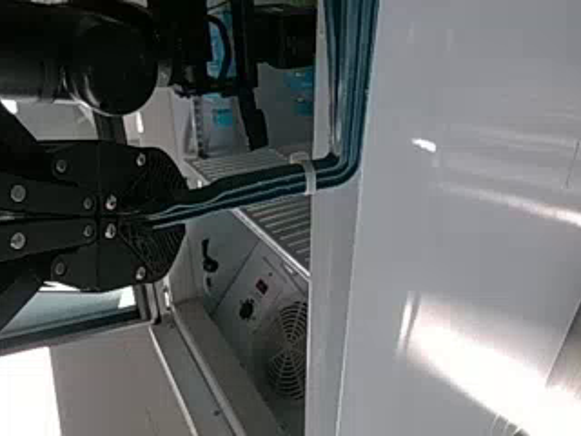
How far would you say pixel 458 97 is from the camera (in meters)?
0.21

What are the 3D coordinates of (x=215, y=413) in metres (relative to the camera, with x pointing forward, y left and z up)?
(0.560, 0.105, -0.276)

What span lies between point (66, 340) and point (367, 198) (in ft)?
2.16

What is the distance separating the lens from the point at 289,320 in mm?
586

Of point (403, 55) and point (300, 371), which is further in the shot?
point (300, 371)

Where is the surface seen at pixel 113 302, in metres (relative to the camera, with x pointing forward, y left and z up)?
(0.678, 0.296, -0.142)

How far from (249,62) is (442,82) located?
0.909 feet

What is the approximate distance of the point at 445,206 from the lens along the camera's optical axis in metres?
0.24

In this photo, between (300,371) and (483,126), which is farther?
(300,371)

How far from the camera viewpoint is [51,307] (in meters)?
0.67

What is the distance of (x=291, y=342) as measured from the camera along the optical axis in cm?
57.7

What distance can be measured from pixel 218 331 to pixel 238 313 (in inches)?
1.62

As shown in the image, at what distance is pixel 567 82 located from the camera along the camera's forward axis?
272mm

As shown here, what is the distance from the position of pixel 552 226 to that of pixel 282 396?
0.41m

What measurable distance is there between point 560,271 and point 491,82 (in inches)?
12.70

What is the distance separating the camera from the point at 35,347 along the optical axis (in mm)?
669

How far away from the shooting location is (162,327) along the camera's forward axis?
26.24 inches

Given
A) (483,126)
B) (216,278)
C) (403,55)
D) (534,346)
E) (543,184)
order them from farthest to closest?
(216,278) → (534,346) → (543,184) → (483,126) → (403,55)

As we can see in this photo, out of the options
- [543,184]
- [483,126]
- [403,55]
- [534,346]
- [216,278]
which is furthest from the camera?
[216,278]

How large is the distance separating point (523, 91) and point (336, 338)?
19.7 centimetres

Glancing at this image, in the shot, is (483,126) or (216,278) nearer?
(483,126)

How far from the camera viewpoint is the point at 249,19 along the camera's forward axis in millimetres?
404

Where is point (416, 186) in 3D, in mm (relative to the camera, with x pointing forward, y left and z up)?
(219, -71, 18)
